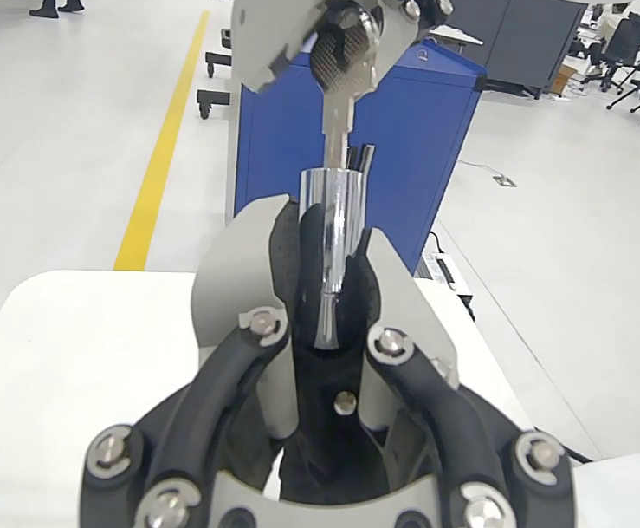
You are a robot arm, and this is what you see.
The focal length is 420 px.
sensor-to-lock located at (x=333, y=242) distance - 112 millimeters.
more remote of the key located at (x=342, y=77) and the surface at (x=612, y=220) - The surface at (x=612, y=220).
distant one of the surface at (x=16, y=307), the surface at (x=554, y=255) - The surface at (x=554, y=255).
